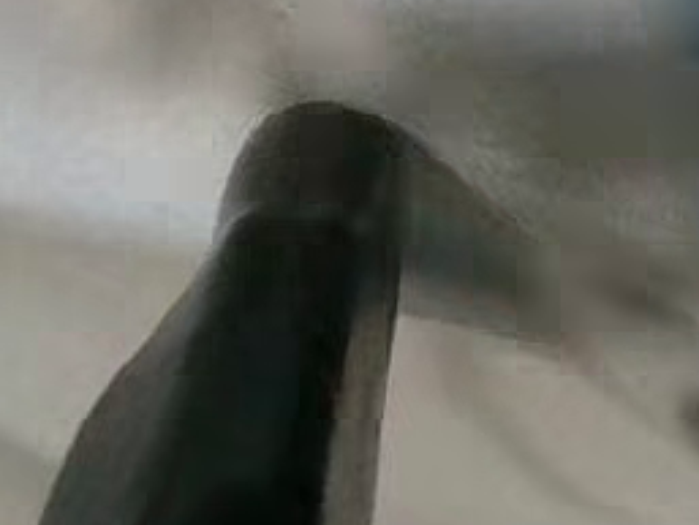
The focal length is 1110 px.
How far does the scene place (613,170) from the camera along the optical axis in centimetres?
8.7

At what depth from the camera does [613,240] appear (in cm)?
9.3

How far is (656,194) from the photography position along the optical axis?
0.286ft

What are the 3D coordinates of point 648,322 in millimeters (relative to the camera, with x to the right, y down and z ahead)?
(27, 5, 99)

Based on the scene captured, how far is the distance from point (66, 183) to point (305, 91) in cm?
3.7

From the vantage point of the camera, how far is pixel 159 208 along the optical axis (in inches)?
4.57

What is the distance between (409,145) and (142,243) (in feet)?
0.131

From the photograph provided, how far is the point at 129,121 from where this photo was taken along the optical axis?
109 millimetres

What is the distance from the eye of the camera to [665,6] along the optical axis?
74 mm

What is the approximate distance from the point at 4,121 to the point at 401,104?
0.047 m

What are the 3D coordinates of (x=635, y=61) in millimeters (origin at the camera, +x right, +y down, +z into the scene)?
(21, -15, 79)

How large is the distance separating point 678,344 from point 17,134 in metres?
0.069

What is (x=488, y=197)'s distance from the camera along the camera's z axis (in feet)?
0.310

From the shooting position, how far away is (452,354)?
0.116 meters

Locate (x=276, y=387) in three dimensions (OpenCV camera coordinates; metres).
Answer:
(-0.004, 0.007, 0.064)

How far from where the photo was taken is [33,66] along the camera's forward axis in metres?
0.109
